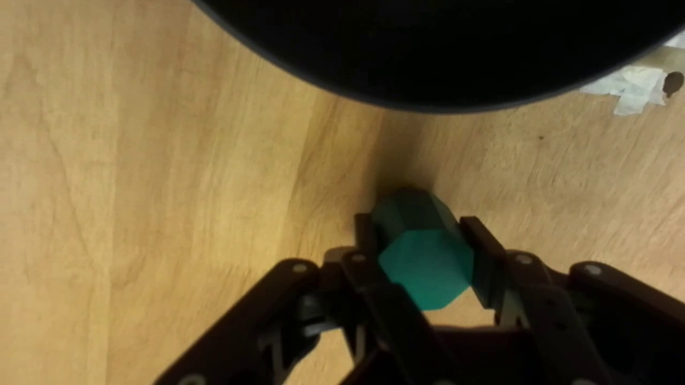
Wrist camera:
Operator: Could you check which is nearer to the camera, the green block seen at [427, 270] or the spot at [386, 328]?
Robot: the spot at [386, 328]
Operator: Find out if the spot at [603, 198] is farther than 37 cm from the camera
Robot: no
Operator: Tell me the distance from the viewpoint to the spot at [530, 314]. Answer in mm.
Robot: around 92 mm
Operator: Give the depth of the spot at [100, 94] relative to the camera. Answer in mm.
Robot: around 158 mm
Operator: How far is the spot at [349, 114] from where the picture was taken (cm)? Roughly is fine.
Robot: around 17 cm
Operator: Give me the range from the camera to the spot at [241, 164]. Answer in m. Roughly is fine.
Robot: around 0.17 m
